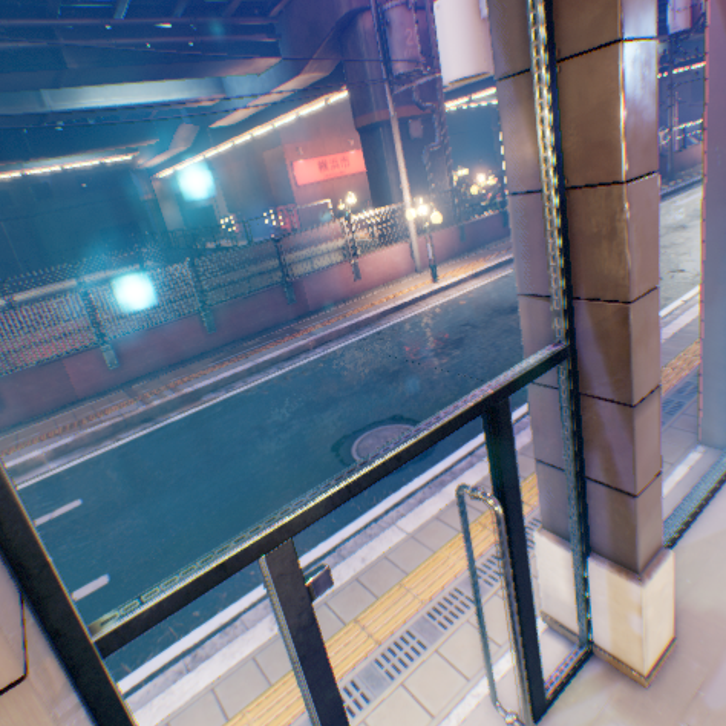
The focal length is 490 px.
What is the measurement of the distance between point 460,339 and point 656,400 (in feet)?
24.4

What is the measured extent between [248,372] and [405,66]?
8.93 metres

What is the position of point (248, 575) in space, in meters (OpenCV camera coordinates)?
(-1.17, 2.17, 5.16)

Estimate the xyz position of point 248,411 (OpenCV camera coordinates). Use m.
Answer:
(-2.07, 0.86, 8.97)

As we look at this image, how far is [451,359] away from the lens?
9.26 metres

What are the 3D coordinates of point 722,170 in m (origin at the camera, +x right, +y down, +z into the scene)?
(3.10, -1.66, 4.14)

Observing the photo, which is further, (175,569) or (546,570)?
(175,569)

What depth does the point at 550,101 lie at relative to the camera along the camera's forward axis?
87.2 inches

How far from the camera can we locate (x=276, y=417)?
8.49 m

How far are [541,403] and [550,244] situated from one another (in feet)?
3.39

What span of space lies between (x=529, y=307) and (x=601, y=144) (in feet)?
3.10

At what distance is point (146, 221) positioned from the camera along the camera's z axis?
2018 inches

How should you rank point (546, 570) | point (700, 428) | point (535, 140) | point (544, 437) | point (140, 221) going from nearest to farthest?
point (535, 140), point (544, 437), point (546, 570), point (700, 428), point (140, 221)

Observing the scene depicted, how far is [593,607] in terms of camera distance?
3.32 m

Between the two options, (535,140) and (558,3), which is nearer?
(558,3)

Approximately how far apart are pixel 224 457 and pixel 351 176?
1235 inches

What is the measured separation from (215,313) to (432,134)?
1043 cm

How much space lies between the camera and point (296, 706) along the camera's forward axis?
11.7ft

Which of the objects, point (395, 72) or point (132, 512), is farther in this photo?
point (395, 72)

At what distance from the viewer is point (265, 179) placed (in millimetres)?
35498

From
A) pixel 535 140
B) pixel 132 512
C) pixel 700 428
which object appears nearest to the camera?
pixel 535 140

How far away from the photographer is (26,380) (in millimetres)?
9997

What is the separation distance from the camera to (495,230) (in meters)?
17.5
